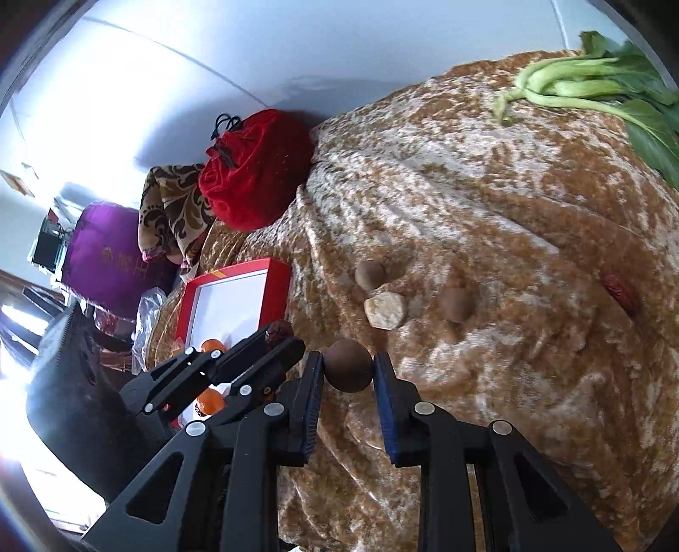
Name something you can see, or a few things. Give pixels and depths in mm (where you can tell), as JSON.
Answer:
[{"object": "floral patterned fabric", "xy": [170, 212], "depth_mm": 385}, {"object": "purple cushion", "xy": [106, 254]}, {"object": "rumpled golden-brown velvet cloth", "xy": [489, 221], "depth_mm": 140}]

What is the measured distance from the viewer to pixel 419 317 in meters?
0.178

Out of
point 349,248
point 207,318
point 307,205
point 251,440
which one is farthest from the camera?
point 207,318

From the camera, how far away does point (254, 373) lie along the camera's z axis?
0.140 metres

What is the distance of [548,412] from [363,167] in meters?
0.237

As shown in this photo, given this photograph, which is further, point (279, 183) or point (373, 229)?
point (279, 183)

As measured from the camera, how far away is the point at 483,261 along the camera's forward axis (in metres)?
0.155

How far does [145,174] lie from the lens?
0.502 metres

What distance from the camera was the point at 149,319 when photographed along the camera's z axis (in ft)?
1.525

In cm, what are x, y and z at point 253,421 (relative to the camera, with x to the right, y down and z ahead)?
(-2.8, 4.0, 6.9)

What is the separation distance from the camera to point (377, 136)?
0.771ft

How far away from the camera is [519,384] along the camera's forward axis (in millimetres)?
117

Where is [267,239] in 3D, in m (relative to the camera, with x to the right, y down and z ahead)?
(-0.099, -0.064, 0.316)

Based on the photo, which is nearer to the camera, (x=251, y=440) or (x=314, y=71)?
(x=251, y=440)

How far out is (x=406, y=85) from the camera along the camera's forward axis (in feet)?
0.770

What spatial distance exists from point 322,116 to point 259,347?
1.070 feet

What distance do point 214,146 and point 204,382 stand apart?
0.283m

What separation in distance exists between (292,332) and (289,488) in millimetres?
158
